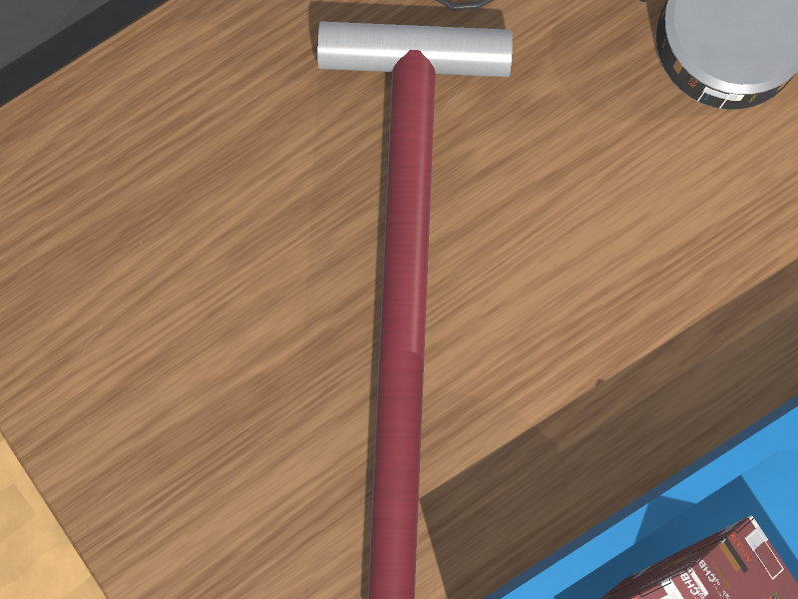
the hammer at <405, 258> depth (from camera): 0.74 m.
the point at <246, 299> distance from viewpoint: 0.76 m.
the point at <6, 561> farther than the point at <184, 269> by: 0.64 m.
